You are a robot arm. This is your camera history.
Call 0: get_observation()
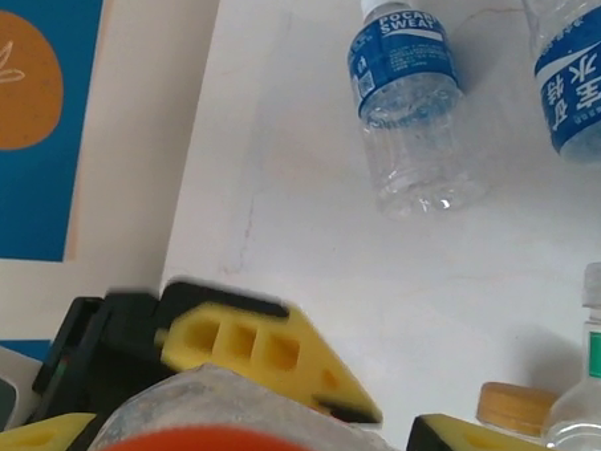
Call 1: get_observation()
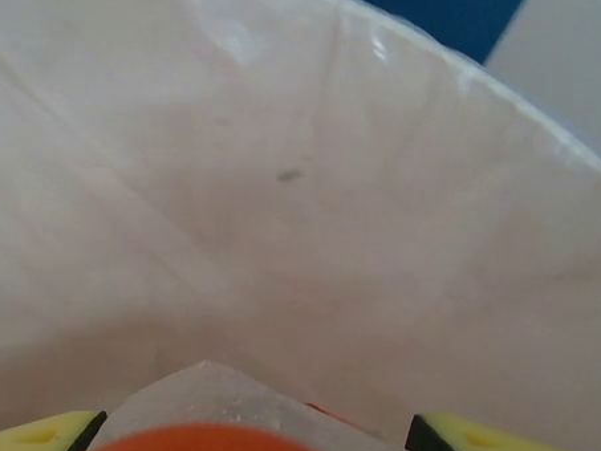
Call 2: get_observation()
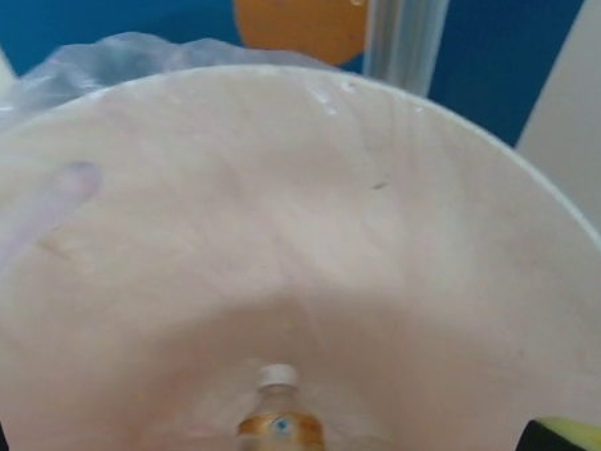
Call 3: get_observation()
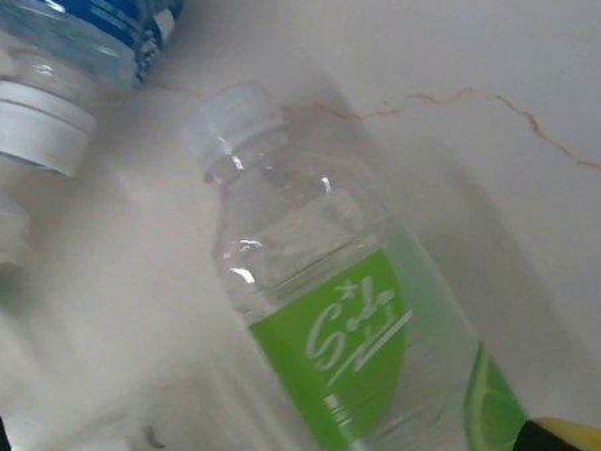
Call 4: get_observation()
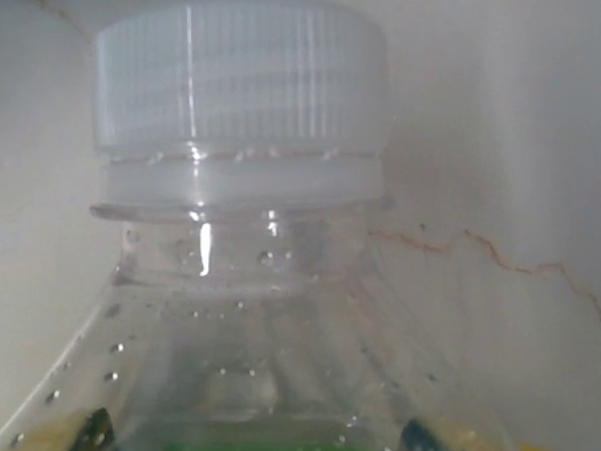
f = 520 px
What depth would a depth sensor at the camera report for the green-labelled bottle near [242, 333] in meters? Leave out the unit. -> 0.091
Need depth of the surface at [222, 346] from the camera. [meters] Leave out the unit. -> 0.090
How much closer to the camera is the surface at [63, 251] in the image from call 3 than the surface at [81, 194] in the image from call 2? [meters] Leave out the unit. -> 0.050
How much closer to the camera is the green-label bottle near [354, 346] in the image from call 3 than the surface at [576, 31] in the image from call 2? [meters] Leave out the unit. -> 0.159
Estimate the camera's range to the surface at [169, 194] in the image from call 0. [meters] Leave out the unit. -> 0.754
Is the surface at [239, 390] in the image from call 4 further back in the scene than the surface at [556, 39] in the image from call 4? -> no
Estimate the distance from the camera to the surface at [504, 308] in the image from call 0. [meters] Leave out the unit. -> 0.307
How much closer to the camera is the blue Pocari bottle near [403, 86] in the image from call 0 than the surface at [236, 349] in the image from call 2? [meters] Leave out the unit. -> 0.072
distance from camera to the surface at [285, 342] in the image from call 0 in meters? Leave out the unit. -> 0.150
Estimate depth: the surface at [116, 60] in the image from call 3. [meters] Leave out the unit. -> 0.163
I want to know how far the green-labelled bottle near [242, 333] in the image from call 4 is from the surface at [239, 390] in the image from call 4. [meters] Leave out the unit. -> 0.010
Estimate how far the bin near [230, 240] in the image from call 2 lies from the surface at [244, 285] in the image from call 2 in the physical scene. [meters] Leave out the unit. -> 0.045
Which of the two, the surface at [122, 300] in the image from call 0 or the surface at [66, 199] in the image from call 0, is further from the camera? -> surface at [66, 199] in the image from call 0
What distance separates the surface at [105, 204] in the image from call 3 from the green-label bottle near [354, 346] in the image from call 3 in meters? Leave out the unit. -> 0.113
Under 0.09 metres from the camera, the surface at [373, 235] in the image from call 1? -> no
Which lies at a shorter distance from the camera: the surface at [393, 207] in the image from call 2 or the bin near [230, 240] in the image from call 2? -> surface at [393, 207] in the image from call 2
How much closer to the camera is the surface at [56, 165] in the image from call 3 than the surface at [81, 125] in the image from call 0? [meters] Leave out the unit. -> 0.501
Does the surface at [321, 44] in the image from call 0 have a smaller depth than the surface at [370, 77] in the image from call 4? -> no
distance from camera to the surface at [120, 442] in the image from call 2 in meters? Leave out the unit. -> 0.340
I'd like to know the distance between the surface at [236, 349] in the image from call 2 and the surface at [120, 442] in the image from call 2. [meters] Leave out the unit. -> 0.106
